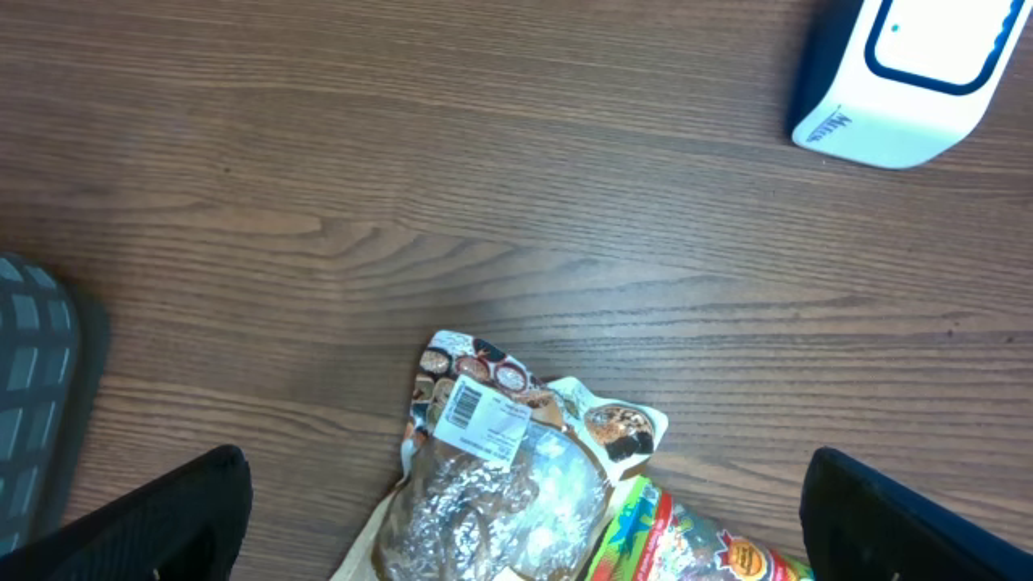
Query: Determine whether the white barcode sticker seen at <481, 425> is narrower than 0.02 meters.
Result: nope
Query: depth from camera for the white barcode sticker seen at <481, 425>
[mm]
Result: 305 millimeters
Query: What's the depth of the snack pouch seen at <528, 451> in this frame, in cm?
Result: 30.3 centimeters
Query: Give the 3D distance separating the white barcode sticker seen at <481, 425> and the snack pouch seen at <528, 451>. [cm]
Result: 3.1 centimeters
